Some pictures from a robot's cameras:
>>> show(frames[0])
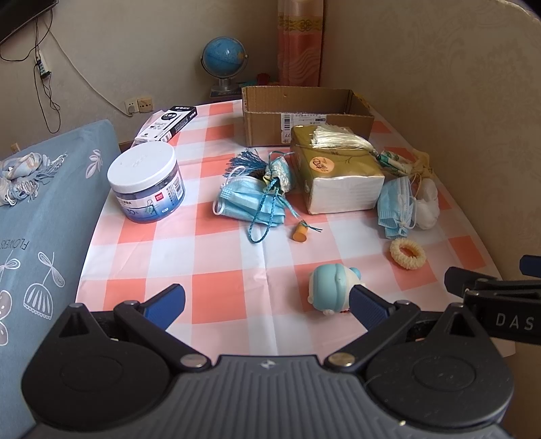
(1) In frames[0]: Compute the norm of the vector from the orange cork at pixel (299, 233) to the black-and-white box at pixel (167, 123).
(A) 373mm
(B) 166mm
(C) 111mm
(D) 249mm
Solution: (A)
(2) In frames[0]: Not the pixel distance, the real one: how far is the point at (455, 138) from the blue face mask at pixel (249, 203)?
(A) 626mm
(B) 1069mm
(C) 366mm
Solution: (C)
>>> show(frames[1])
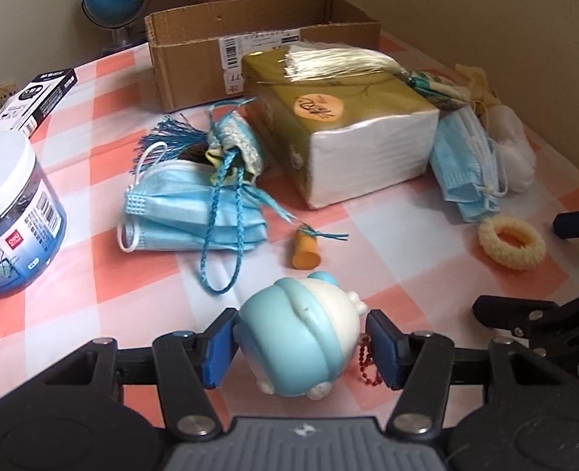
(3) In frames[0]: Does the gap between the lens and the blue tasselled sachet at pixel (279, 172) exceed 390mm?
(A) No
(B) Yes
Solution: (A)
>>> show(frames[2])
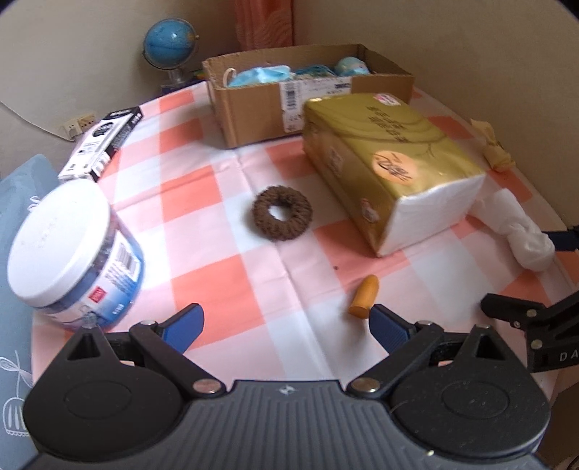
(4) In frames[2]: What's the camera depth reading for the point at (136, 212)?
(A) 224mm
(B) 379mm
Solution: (A)
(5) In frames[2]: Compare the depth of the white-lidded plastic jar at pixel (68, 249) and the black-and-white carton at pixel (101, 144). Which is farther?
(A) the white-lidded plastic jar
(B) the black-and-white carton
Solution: (B)
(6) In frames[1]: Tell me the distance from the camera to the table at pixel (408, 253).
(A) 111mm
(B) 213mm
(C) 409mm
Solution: (B)
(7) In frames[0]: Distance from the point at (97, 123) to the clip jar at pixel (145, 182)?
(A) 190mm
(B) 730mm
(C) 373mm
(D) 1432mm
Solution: (B)
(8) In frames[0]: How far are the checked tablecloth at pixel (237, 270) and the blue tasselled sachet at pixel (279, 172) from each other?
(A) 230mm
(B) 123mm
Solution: (B)
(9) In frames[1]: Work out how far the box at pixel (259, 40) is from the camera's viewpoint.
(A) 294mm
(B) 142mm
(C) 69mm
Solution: (A)
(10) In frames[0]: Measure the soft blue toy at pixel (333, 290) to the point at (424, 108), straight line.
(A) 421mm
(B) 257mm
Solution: (A)
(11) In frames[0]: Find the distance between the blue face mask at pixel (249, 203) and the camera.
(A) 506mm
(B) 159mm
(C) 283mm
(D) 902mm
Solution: (C)
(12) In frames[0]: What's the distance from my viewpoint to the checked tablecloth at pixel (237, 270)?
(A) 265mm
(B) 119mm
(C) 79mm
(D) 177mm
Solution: (A)
